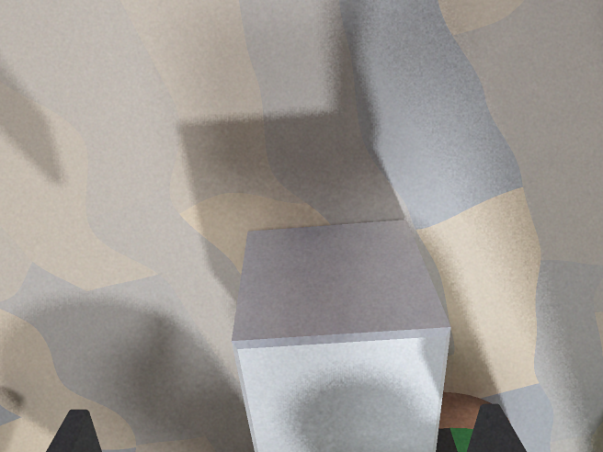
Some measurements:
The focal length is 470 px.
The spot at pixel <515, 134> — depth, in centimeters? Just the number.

12.3

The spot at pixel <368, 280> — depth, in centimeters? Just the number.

11.3

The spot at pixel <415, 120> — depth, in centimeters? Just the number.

12.1

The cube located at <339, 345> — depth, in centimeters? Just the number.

9.8

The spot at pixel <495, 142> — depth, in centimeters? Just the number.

12.4

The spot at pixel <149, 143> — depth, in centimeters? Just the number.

12.2

